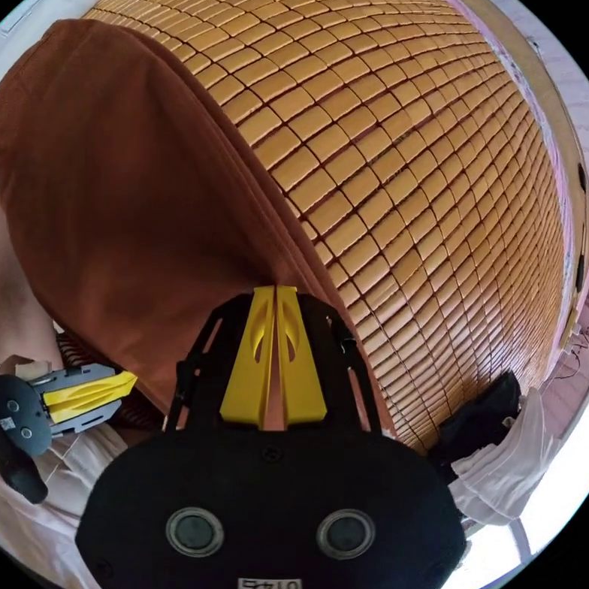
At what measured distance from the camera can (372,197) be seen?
5.47 inches

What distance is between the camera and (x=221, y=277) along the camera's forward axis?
0.14m

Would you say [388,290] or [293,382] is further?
[388,290]

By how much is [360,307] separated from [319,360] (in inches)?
4.00

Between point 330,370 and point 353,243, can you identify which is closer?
point 330,370

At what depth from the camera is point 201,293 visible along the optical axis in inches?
5.39

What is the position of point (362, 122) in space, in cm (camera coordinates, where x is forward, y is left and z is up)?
(11.7, -5.2, 12.0)

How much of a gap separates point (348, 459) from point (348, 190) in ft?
0.48

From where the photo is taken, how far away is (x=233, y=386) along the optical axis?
6.6 centimetres

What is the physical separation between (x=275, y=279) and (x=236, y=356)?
0.236 feet

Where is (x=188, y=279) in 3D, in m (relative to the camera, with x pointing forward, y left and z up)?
(0.132, 0.072, 0.010)

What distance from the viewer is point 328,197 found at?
0.13 m

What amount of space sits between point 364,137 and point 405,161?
38 mm

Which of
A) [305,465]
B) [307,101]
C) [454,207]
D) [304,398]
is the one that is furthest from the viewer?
[454,207]

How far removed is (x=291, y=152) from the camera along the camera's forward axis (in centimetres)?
12.0

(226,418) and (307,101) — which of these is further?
(307,101)

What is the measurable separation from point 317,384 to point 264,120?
0.15 meters

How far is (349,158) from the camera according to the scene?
0.12 m

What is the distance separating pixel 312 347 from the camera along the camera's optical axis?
0.08 meters

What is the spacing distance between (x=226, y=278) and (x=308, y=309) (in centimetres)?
6.5

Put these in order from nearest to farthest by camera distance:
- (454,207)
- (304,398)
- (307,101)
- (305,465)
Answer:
(305,465), (304,398), (307,101), (454,207)

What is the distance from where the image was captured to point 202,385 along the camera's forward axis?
64 millimetres

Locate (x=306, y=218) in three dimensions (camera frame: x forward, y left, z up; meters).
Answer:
(0.137, -0.009, 0.051)
